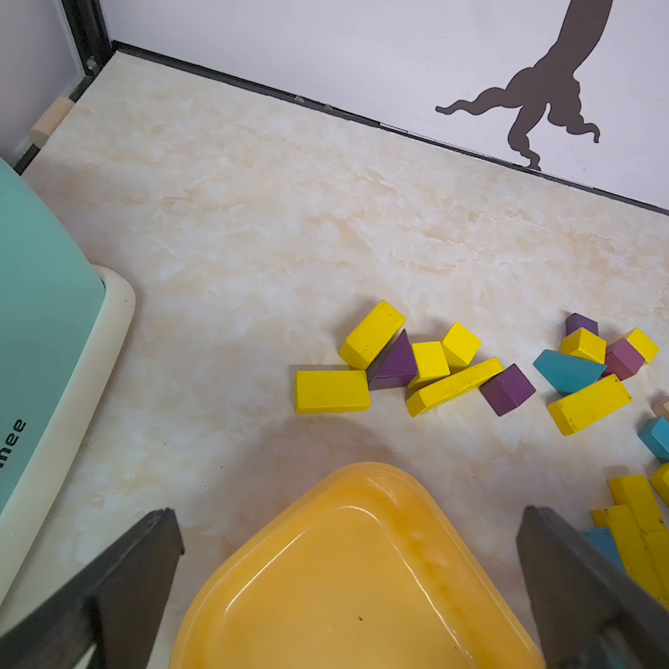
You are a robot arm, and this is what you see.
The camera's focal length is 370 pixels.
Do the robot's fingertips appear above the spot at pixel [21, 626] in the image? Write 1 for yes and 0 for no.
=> 1
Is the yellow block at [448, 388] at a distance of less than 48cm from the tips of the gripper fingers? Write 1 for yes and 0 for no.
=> 1
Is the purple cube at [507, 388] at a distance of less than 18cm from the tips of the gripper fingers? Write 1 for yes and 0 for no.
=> 0
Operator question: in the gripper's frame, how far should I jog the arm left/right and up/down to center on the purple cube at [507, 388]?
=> 14.3cm right; 11.3cm down
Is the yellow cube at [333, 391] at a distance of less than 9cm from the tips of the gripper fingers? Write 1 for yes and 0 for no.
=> 0
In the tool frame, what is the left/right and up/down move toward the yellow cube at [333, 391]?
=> 1.1cm left; 9.8cm down
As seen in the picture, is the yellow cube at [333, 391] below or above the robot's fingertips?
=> above
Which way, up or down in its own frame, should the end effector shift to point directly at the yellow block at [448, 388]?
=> down
